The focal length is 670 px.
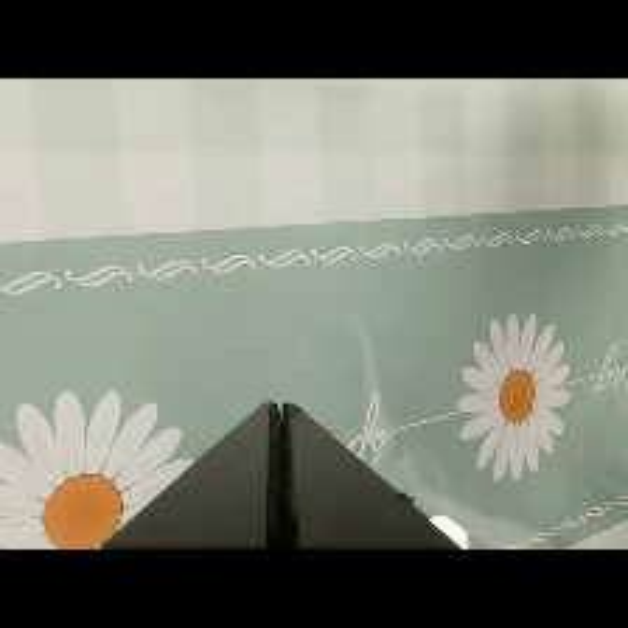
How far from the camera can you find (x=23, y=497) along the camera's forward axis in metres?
0.306

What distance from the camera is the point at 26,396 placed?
0.306 metres

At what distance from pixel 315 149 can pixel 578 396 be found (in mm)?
291

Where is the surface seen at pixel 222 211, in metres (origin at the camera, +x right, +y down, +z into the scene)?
(-0.037, -0.060, 0.354)

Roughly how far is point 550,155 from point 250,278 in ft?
0.867

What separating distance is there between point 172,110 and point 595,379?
0.384 metres

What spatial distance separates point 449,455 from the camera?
1.466 feet

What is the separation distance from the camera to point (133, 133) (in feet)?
1.074

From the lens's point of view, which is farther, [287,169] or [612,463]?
[612,463]

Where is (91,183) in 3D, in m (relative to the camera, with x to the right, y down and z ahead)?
(-0.095, -0.067, 0.318)

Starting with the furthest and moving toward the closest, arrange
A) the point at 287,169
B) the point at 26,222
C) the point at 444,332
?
the point at 444,332, the point at 287,169, the point at 26,222

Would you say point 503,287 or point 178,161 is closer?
point 178,161

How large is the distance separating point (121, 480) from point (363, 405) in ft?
0.494

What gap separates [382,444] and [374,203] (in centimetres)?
14.8

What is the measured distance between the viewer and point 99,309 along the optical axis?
12.69 inches

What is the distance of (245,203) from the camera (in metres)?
0.361

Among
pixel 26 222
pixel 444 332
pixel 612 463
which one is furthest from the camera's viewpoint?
pixel 612 463

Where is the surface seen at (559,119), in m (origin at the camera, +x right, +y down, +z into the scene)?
(0.196, -0.151, 0.494)

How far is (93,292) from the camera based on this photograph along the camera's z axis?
0.320 meters

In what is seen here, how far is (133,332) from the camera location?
0.331 meters

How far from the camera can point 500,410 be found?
1.545 feet

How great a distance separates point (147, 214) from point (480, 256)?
0.235m

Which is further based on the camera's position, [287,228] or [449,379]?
[449,379]
